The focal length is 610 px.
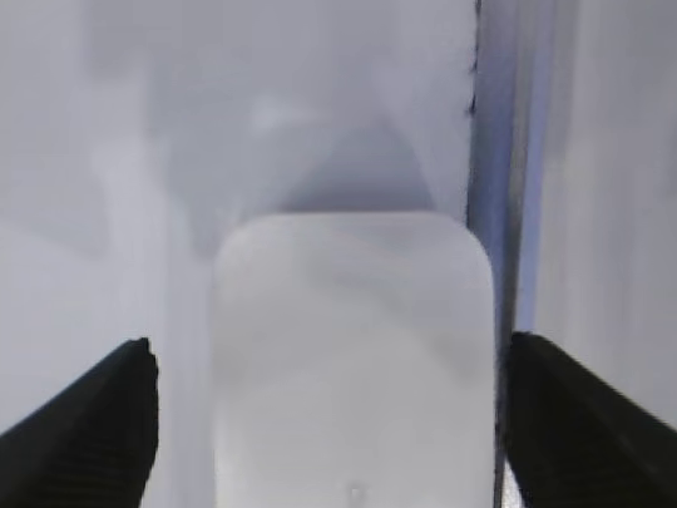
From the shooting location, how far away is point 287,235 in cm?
13.9

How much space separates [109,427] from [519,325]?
122mm

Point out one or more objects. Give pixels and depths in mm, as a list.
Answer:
- eraser [350,394]: 141 mm

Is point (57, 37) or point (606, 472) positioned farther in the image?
point (57, 37)

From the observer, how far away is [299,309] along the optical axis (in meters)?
0.14

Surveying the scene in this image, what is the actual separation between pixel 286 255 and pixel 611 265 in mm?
98

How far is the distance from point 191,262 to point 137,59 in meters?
0.05

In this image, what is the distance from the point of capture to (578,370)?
0.10 metres

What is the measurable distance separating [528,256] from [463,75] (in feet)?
0.18

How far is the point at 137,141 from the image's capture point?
0.16 meters

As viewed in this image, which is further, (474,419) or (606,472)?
(474,419)

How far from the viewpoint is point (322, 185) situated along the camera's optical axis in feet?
0.54

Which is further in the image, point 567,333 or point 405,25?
point 567,333

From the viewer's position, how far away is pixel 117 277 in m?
0.17

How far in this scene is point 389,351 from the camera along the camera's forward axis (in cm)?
14.1

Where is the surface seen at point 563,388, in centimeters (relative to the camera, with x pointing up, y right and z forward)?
(-2.1, 3.5, 9.6)

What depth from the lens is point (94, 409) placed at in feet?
0.29

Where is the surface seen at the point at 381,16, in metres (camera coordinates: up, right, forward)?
(0.061, 0.011, 0.157)
